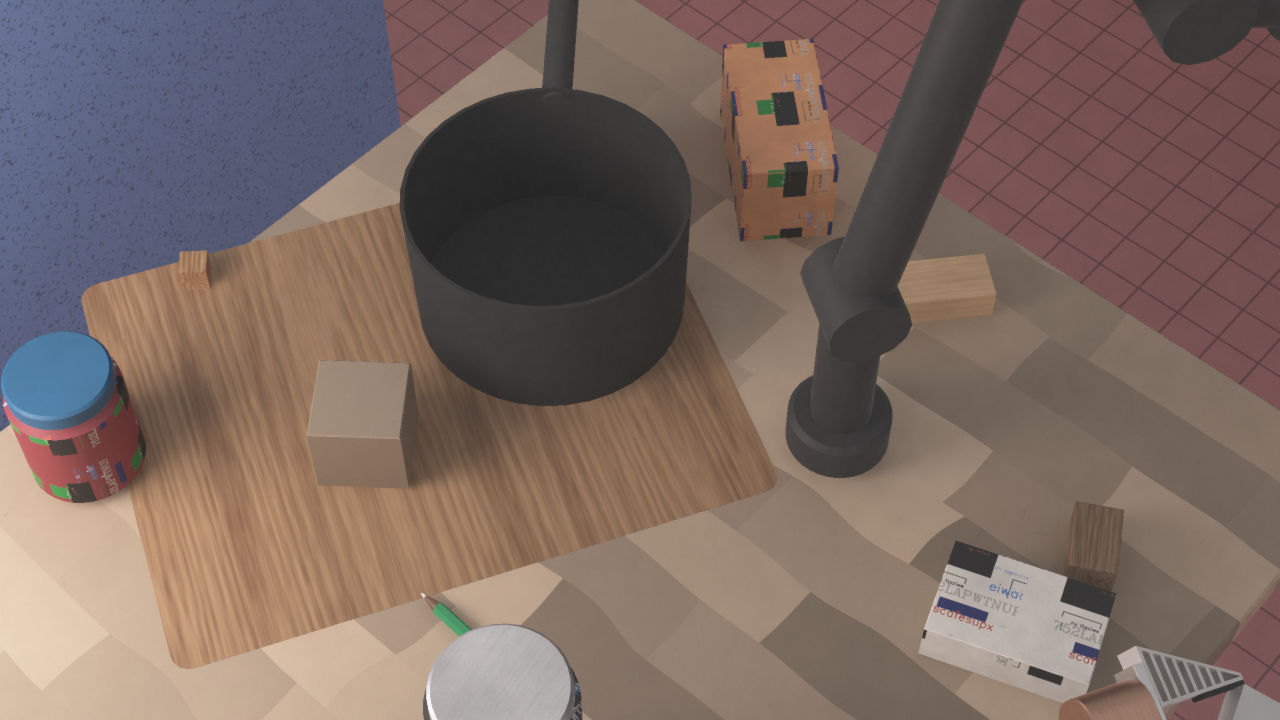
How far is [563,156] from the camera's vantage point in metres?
1.51

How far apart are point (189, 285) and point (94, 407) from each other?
19.6 cm

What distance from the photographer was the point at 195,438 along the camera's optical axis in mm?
1418

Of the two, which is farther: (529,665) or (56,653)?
(56,653)

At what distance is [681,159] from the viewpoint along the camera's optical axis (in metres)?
1.42

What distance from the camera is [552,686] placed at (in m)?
1.14

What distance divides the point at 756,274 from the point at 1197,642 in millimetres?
411

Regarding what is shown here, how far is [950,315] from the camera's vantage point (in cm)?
147.5

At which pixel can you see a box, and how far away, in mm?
(778,140), 1479 mm

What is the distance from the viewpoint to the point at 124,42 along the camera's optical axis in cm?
175.2

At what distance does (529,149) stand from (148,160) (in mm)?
517

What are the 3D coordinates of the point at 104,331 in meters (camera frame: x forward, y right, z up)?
(1.473, -0.386, 0.021)

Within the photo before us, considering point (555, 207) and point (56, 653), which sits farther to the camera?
point (555, 207)

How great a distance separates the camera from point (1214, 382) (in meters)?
1.45

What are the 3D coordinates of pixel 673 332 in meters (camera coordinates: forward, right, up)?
(1.458, 0.024, 0.020)

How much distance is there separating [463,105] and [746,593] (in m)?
0.48

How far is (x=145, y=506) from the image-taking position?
1.39 m

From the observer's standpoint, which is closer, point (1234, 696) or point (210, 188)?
point (1234, 696)

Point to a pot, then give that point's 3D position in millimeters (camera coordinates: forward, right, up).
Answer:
(548, 237), at (1519, -68, 91)
